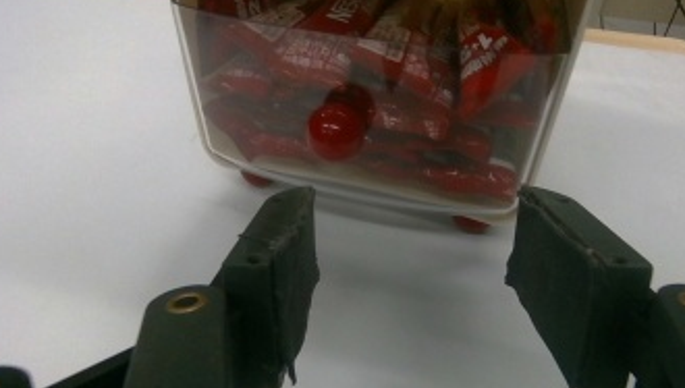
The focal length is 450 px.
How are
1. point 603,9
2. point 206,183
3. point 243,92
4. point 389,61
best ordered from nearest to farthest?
point 389,61
point 243,92
point 206,183
point 603,9

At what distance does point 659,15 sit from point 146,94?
1504mm

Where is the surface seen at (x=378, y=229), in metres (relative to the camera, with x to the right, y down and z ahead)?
(0.015, 0.014, 0.181)

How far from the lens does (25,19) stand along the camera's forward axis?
0.35 m

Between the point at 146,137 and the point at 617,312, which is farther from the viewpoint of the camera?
the point at 146,137

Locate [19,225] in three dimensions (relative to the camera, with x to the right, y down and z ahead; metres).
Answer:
(-0.127, 0.012, 0.185)

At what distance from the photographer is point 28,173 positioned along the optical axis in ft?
0.69

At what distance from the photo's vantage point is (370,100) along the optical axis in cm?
14.4

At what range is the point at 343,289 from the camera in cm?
15.9

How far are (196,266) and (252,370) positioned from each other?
0.328 feet

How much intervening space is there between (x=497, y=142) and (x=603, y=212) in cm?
8.3

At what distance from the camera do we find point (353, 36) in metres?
0.14

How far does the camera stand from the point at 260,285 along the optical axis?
0.236 ft

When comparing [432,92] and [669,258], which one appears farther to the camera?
[669,258]

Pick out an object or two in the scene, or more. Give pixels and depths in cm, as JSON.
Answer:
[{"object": "round red knob", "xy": [339, 125], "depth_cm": 12.9}]

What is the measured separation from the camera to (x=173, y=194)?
0.20m

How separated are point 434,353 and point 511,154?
6.8 cm

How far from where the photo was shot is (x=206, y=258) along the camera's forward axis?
0.561ft
